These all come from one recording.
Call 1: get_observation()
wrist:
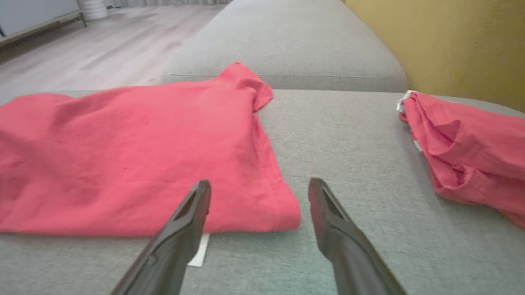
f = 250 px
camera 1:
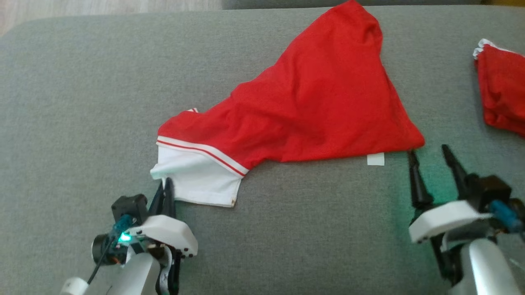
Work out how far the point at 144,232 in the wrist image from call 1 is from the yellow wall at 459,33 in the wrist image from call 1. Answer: 572 millimeters
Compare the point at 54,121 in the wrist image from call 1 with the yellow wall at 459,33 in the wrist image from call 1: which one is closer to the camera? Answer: the point at 54,121 in the wrist image from call 1
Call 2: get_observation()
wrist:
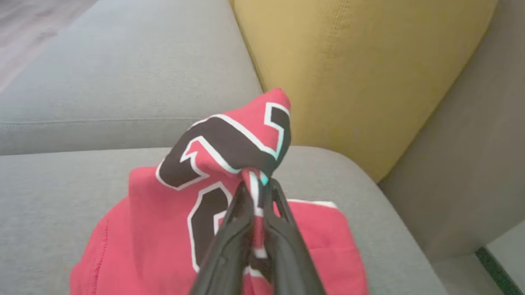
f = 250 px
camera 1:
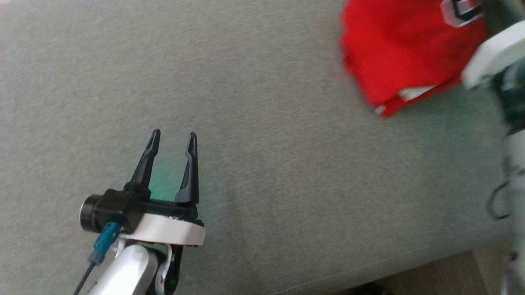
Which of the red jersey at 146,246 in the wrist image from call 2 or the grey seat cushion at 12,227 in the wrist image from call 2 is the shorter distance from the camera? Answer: the red jersey
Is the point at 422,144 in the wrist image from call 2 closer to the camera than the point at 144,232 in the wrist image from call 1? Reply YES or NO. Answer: NO
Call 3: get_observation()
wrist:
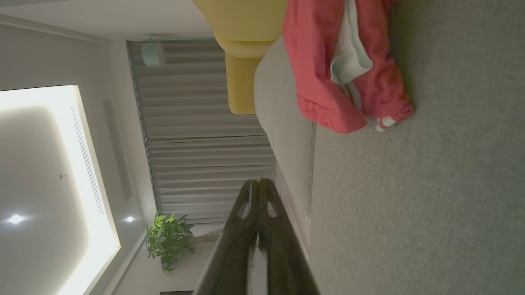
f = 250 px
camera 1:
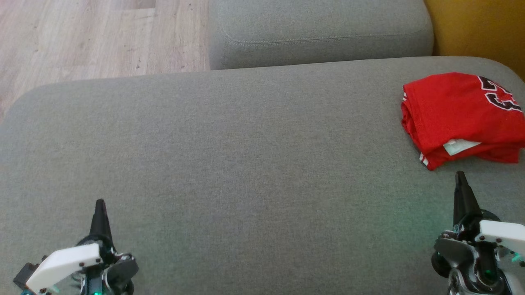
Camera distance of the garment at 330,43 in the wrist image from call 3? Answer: 176 millimeters
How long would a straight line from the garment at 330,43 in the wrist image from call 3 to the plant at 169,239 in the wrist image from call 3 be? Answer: 3583 millimeters
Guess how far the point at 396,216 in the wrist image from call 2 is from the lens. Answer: 331 millimeters
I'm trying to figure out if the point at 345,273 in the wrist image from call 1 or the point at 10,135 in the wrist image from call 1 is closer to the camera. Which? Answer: the point at 345,273 in the wrist image from call 1
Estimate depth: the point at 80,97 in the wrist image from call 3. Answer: 2722 millimeters
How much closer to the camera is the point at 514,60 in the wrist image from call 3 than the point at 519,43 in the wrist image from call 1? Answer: 286 millimeters
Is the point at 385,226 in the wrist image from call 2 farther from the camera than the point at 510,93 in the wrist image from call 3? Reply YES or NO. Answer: YES
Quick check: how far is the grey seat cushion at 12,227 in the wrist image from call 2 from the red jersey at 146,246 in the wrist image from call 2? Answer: 181 millimeters
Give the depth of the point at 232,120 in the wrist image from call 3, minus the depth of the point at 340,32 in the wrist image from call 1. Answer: 3124 millimeters
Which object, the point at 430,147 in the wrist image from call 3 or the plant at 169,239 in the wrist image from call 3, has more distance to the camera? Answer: the plant at 169,239 in the wrist image from call 3
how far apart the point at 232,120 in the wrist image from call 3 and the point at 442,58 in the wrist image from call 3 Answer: 3684 millimeters
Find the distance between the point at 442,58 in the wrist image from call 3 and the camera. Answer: 142 millimeters
